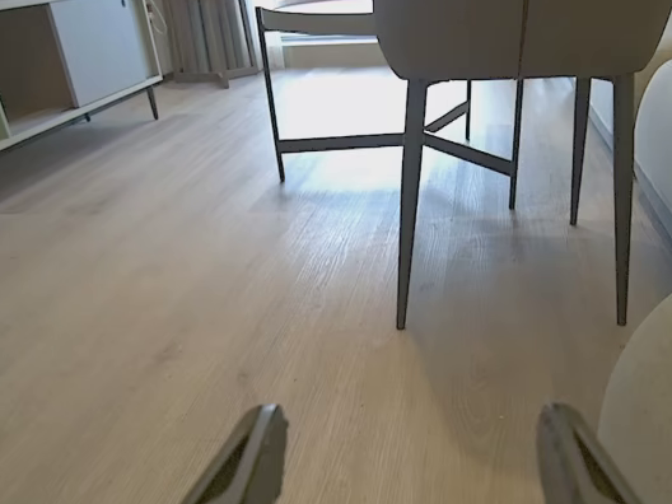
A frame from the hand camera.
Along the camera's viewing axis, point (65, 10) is 92 inches out.
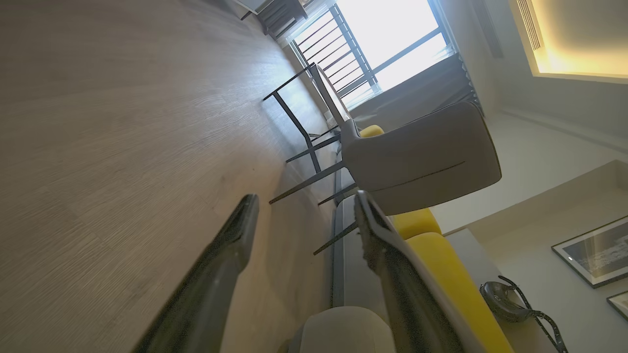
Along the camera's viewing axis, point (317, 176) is 46 inches out.
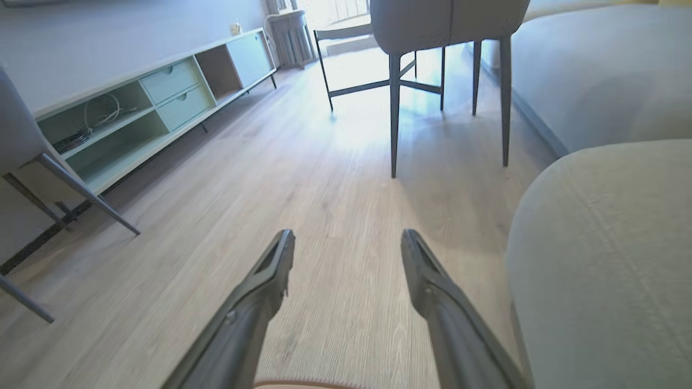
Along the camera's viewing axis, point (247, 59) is 90 inches out.
